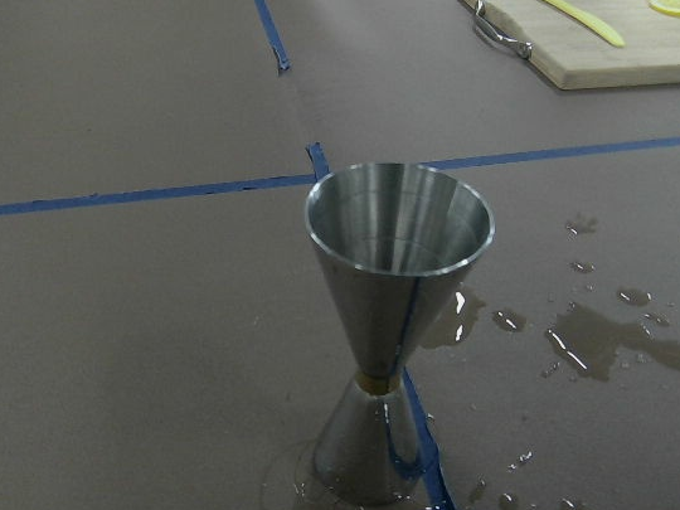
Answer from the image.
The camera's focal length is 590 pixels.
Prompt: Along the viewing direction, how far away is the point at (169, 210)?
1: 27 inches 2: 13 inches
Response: 2

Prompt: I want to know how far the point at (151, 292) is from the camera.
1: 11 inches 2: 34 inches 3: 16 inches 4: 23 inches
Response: 1

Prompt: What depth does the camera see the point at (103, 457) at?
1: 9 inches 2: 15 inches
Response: 1

